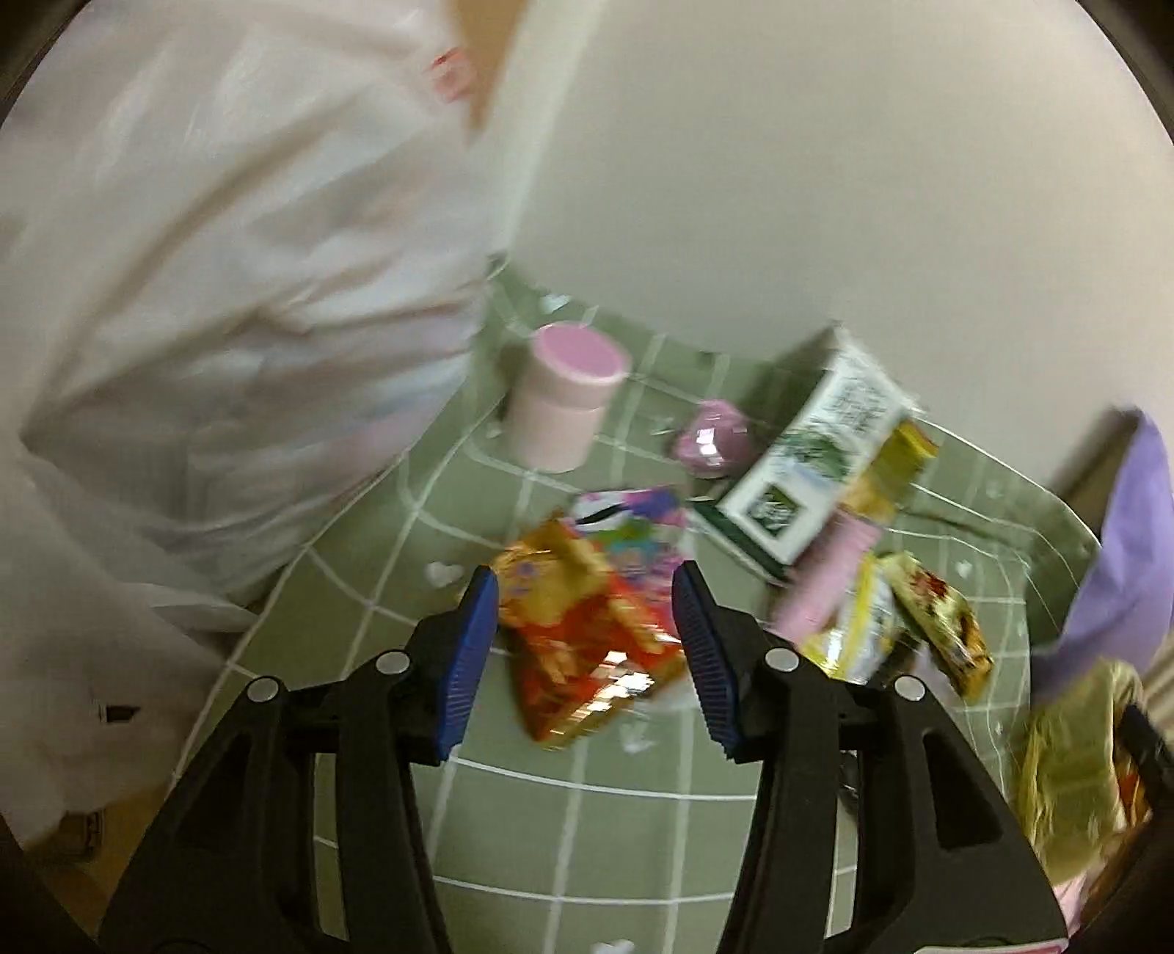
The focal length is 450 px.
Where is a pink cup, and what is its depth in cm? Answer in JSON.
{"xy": [566, 397], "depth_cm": 21.2}
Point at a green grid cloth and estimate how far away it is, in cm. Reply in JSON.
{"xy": [514, 808], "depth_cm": 13.9}
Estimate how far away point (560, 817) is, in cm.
14.2
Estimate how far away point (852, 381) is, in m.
0.24
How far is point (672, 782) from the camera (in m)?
0.16
